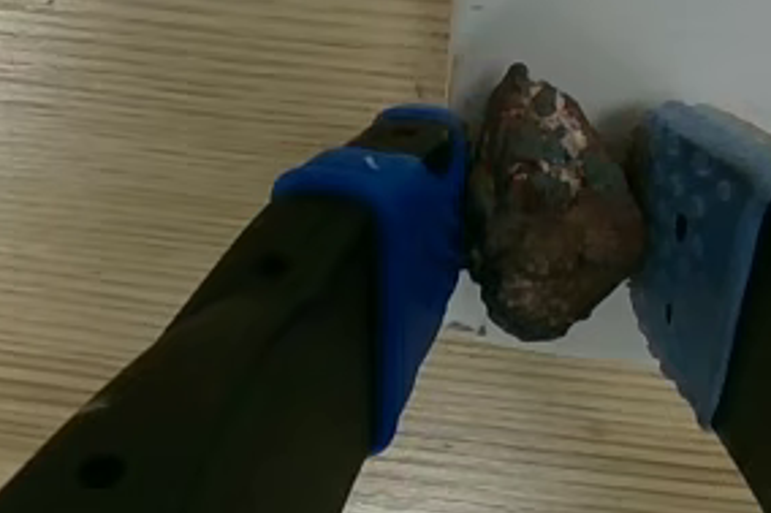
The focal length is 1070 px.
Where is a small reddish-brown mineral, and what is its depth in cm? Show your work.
Position in the image: (552, 215)
Edge pixels: (468, 228), (619, 166)
Apparent size = √((619 − 468)² + (228 − 166)²) = 163 px
Physical size ≈ 2.0 cm
Distance from the camera = focal length × physical size / apparent size = 1070 × 2.0 / 163 = 13.1 cm
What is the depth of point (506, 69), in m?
0.118
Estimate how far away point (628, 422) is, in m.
0.148
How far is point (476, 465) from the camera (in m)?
0.154
